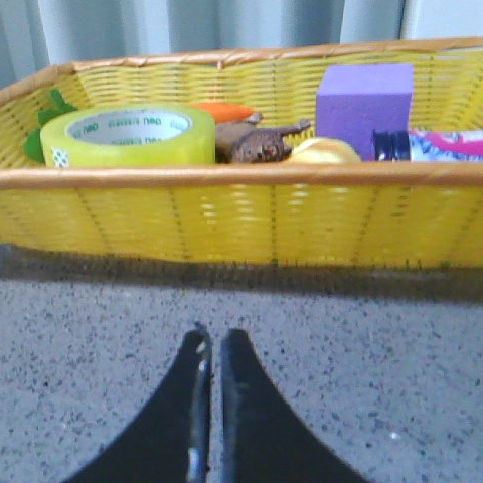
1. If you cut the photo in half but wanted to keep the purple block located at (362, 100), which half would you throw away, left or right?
Left.
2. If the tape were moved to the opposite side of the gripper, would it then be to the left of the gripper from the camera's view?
No.
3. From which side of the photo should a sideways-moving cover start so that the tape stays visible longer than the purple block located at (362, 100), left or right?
Right.
